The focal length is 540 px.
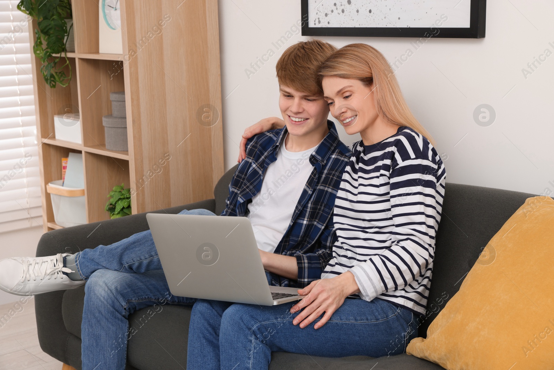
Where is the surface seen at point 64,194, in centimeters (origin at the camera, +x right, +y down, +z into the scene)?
(-106, 5, 267)

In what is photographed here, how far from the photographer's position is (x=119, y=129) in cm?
241

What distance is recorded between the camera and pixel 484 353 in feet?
3.49

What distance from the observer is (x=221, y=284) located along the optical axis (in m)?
1.33

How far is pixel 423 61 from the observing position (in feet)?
5.72

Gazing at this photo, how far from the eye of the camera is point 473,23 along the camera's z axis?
1.56 m

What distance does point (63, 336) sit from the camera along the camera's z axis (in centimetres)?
185

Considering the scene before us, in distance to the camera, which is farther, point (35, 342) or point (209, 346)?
point (35, 342)

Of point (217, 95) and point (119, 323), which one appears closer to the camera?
point (119, 323)

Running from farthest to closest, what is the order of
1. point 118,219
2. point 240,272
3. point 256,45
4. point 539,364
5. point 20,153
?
1. point 20,153
2. point 256,45
3. point 118,219
4. point 240,272
5. point 539,364

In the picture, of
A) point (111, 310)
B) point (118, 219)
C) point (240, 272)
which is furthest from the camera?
point (118, 219)

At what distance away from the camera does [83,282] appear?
1682 millimetres

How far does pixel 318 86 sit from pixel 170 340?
85 centimetres

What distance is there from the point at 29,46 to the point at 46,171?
69cm

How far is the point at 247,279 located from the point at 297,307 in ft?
0.46

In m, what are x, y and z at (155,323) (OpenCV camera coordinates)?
(-0.36, 0.40, 1.57)

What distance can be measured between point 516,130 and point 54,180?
2314 millimetres

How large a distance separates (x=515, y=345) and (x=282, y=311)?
0.52 meters

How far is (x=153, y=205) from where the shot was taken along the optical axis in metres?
2.29

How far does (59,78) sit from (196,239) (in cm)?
171

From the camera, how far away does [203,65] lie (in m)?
2.40

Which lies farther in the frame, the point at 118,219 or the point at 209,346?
the point at 118,219

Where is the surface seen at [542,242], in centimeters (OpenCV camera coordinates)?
(56, 12, 113)
